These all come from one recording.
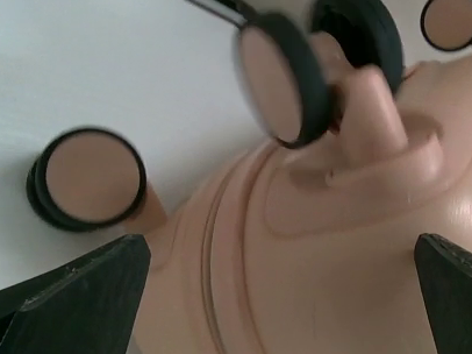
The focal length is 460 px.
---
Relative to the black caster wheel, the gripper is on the right.
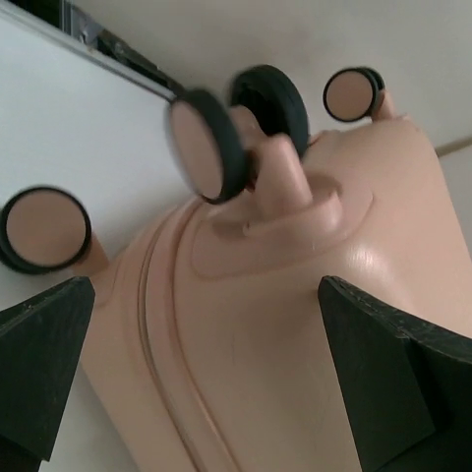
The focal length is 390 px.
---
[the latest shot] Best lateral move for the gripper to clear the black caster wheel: right.
